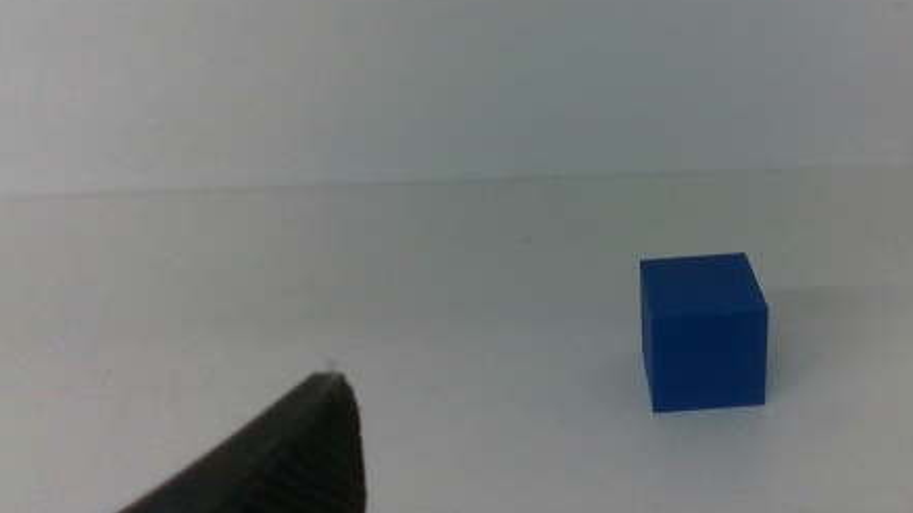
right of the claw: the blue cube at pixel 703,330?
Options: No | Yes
Yes
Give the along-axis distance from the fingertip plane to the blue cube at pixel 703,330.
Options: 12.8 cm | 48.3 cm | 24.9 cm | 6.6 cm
24.9 cm
